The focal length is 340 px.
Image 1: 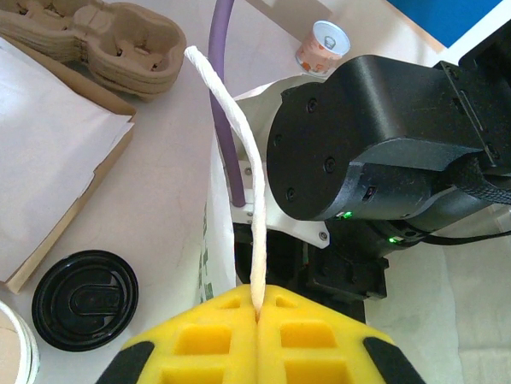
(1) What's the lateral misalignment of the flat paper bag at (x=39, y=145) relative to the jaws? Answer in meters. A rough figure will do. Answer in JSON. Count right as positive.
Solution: {"right_m": -0.23}
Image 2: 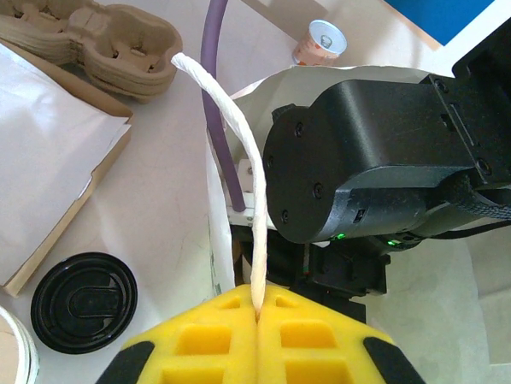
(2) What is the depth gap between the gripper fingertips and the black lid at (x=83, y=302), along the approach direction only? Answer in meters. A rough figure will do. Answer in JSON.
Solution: {"estimate_m": 0.17}
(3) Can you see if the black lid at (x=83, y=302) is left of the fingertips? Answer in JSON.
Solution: {"estimate": true}
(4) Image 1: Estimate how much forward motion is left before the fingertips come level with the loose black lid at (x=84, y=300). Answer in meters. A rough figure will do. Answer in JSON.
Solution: {"estimate_m": 0.17}
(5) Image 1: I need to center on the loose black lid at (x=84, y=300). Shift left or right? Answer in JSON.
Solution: {"estimate": "left"}
